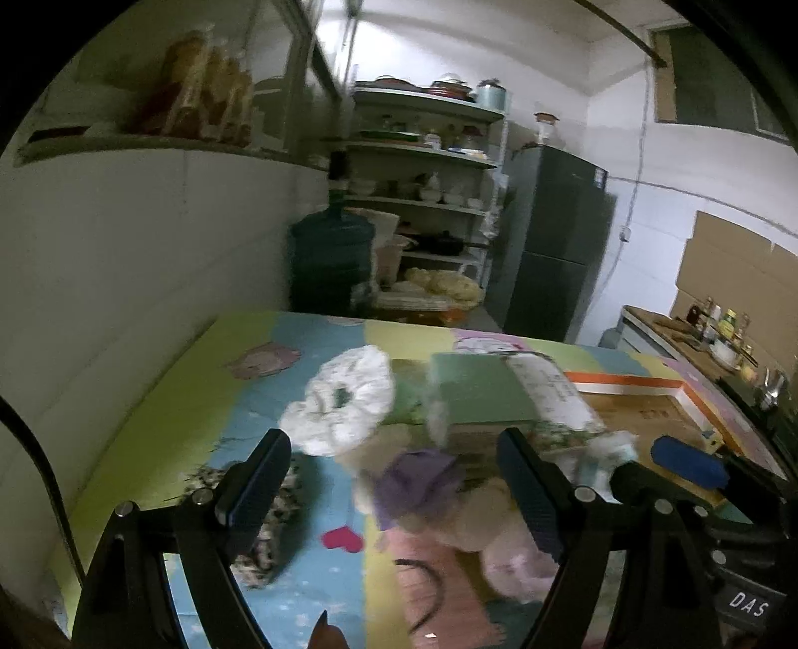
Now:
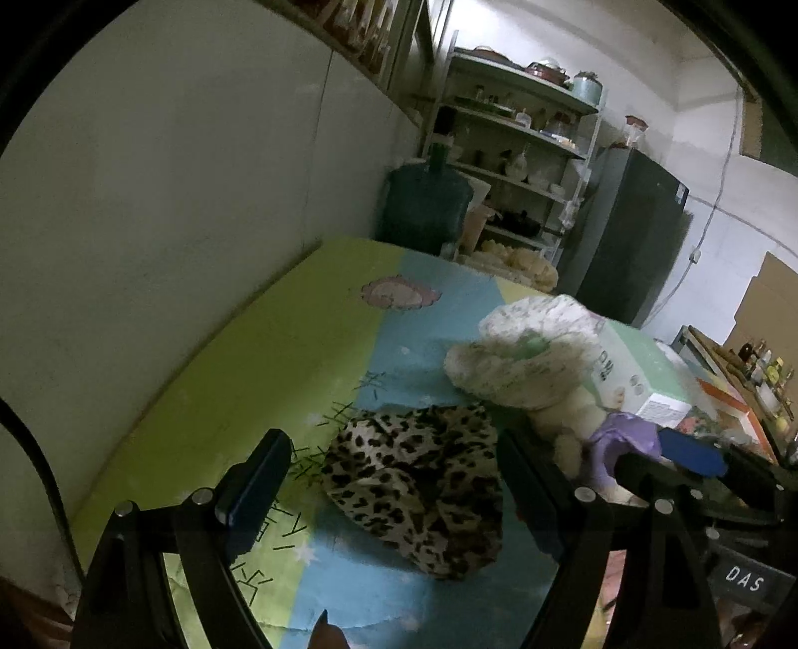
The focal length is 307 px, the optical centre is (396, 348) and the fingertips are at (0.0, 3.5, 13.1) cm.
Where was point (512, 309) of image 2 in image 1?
[328, 366]
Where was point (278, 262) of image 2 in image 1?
[168, 353]
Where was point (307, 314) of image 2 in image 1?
[187, 395]
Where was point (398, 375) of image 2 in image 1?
[244, 437]
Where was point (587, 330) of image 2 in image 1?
[382, 377]
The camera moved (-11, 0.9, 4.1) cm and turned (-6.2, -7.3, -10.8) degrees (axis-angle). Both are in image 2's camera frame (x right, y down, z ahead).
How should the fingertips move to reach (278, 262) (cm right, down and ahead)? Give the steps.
Match in image 1: (168, 353)
Lens distortion: too large to triangulate
Estimated depth ≈ 29.8 cm
Right of the camera ≈ -12.4 cm
Down from the camera ≈ -9.0 cm
Offset = (right, down, depth) - fingertips = (-12.4, -9.0, 29.8) - (0.0, 3.5, 13.1) = (-12.4, -12.5, 16.7) cm
Between the fingers? no
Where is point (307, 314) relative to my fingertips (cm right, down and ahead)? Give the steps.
Match in image 1: (187, 395)
Lens distortion: too large to triangulate
Estimated depth ≈ 24.9 cm
Right of the camera ≈ -7.5 cm
Down from the camera ≈ -2.8 cm
Offset = (right, down, depth) - fingertips = (-7.5, -2.8, 24.9) - (0.0, 3.5, 13.1) = (-7.5, -6.3, 11.8) cm
Between the fingers? no
